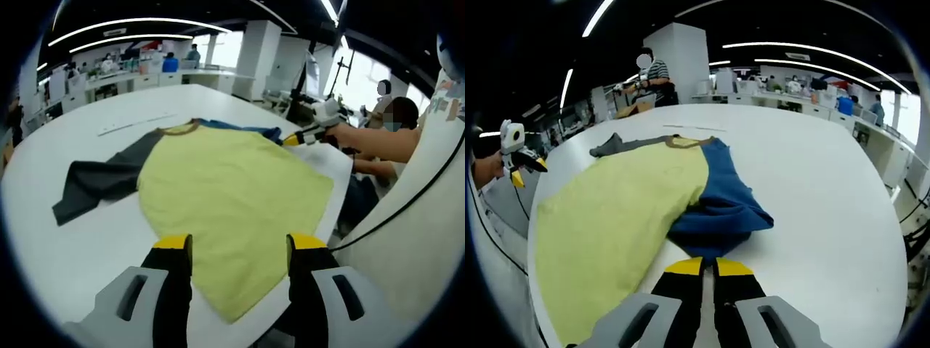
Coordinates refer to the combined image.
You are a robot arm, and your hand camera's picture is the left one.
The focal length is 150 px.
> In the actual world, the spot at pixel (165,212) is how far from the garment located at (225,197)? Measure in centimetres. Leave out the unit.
9.9
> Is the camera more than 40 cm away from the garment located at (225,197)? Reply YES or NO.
NO
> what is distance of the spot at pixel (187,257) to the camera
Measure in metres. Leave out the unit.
0.084
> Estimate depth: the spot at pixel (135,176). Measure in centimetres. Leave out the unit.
22.0
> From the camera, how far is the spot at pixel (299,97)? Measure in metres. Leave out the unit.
0.701
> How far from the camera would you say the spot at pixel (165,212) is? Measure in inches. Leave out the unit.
7.9
